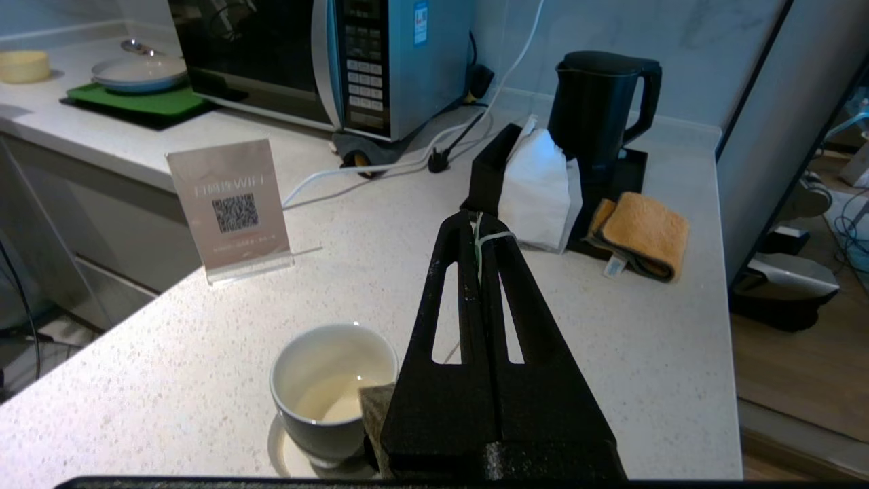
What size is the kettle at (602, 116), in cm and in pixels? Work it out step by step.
Real size ≈ 19.8 cm
Edges: (593, 182), (611, 53)
Size in pixels = √((611 − 593)² + (182 − 53)²) = 130 px
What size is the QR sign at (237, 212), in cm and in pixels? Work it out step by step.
Real size ≈ 4.3 cm
Edges: (216, 217), (256, 208)
Size in pixels = √((256 − 216)² + (217 − 208)²) = 41 px
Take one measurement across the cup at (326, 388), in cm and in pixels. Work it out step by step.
Real size ≈ 9.6 cm
Edges: (299, 447), (357, 323)
Size in pixels = √((357 − 299)² + (447 − 323)²) = 137 px
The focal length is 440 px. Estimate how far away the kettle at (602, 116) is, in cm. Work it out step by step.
Distance from the camera = focal length × real size ÷ size in pixels = 440 × 19.8 ÷ 130 = 67.0 cm
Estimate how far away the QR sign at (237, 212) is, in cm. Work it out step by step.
Distance from the camera = focal length × real size ÷ size in pixels = 440 × 4.3 ÷ 41 = 46.1 cm
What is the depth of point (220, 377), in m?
0.414
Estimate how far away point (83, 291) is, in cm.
130.1
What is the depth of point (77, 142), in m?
0.793
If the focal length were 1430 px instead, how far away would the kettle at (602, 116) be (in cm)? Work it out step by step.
Distance from the camera = focal length × real size ÷ size in pixels = 1430 × 19.8 ÷ 130 = 217.8 cm
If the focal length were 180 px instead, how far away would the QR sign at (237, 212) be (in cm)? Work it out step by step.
Distance from the camera = focal length × real size ÷ size in pixels = 180 × 4.3 ÷ 41 = 18.9 cm
